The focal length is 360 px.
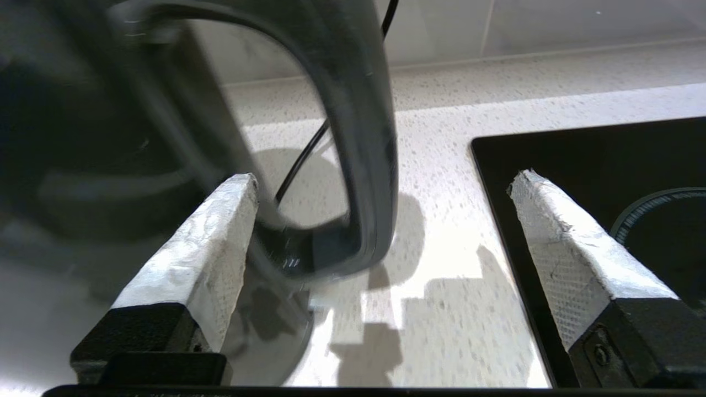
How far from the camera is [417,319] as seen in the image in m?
0.25

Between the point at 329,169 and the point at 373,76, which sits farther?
the point at 329,169

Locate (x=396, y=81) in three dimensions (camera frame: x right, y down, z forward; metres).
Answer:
(0.045, -0.123, 0.364)

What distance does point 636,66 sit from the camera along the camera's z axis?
0.35 metres

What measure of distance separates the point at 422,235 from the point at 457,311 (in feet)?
0.21

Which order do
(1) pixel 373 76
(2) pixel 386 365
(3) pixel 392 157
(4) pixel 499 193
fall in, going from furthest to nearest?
(4) pixel 499 193, (2) pixel 386 365, (3) pixel 392 157, (1) pixel 373 76

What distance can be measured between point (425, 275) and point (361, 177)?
0.560 feet

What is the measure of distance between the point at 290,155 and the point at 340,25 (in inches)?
10.82

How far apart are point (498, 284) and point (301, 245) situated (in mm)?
162

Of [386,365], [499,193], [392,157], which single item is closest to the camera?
[392,157]

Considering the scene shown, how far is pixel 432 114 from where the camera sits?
369 mm

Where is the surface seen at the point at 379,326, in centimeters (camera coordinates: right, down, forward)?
(1.8, 8.5, 24.7)

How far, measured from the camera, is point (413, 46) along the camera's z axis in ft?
1.11

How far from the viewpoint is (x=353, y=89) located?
0.304 feet

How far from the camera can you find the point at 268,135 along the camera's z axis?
0.37 metres

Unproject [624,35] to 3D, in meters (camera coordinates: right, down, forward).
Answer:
(0.259, -0.160, 0.338)

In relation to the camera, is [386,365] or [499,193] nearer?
[386,365]

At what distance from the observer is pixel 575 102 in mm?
360

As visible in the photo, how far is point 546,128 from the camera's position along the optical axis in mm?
344

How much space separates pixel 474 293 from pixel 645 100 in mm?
283

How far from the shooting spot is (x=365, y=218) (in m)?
0.13

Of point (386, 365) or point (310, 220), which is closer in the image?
point (386, 365)

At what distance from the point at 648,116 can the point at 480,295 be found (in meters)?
0.26
